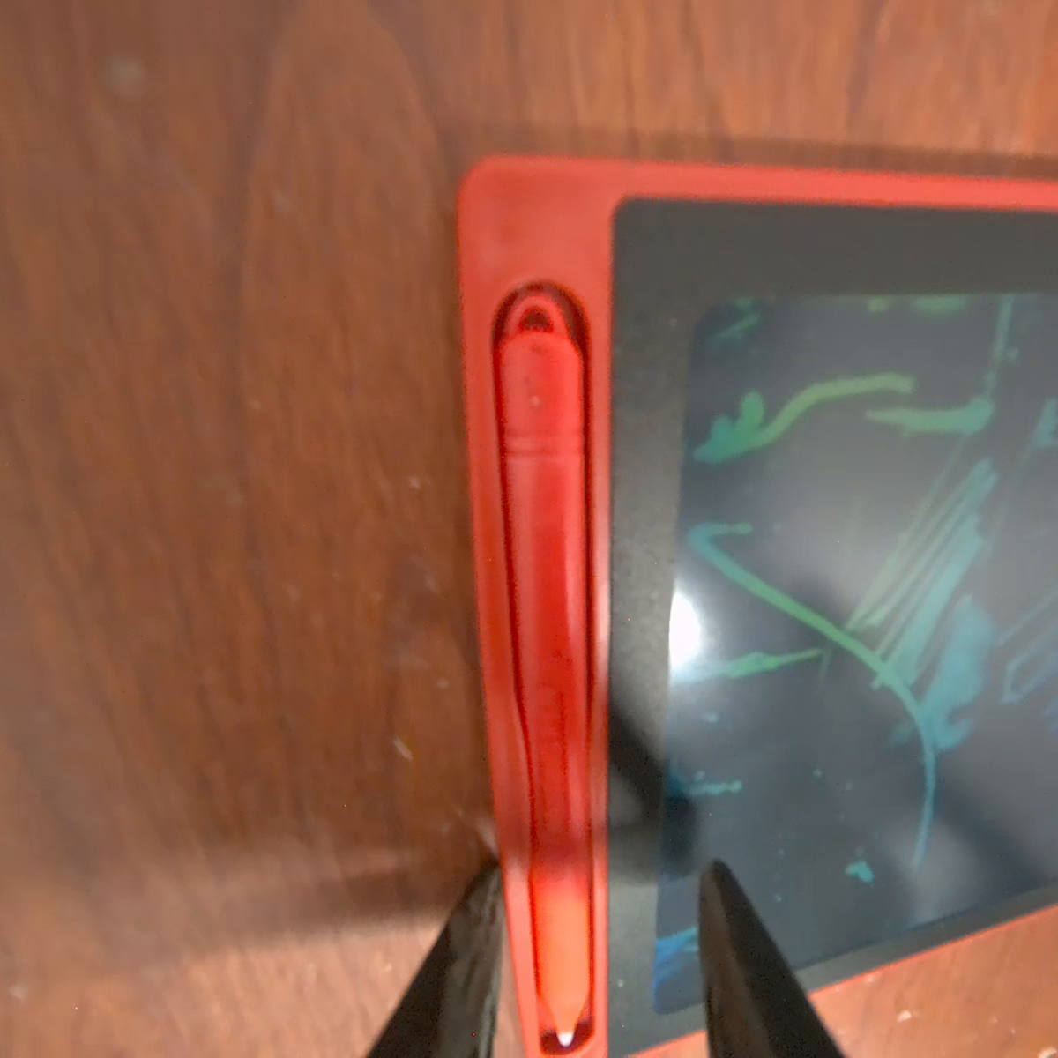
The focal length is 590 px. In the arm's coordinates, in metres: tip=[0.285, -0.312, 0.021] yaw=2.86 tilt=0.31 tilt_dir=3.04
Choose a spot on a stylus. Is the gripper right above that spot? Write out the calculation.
Stylus: pixel (547, 596)
Going straight down, the gripper lands at: (610, 878)
Error right in the picture ≈ -0.008 m
Error up in the picture ≈ 0.051 m
Picture right, in the arm's axes = (cos(yaw), sin(yaw)) = (cos(2.86), sin(2.86)) = (-0.961, 0.278)
Picture up, in the arm's axes = (-sin(yaw), cos(yaw)) = (-0.278, -0.961)
Move = error right × picture right + error up × picture up = -0.008 × (-0.961, 0.278) + 0.051 × (-0.278, -0.961) = (-0.006, -0.051) m
Goal = tip + move = (0.285, -0.312) + (-0.006, -0.051) = (0.279, -0.363) m
Distance to move = √((-0.006)² + (-0.051)²) = 0.051 m
Lined up (within 0.02 m)? 0.051 ≥ 0.02, so no
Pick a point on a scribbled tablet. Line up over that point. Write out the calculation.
Scribbled tablet: pixel (1057, 549)
Going straight down, the gripper lands at: (610, 878)
Error right in the picture ≈ 0.075 m
Error up in the picture ≈ 0.044 m
Picture right, in the arm's axes = (cos(yaw), sin(yaw)) = (cos(2.86), sin(2.86)) = (-0.961, 0.278)
Picture up, in the arm's axes = (-sin(yaw), cos(yaw)) = (-0.278, -0.961)
Move = error right × picture right + error up × picture up = 0.075 × (-0.961, 0.278) + 0.044 × (-0.278, -0.961) = (-0.084, -0.021) m
Goal = tip + move = (0.285, -0.312) + (-0.084, -0.021) = (0.201, -0.333) m
Distance to move = √((-0.084)² + (-0.021)²) = 0.087 m
Lined up before moving (within 0.02 m)? 0.087 ≥ 0.02, so no
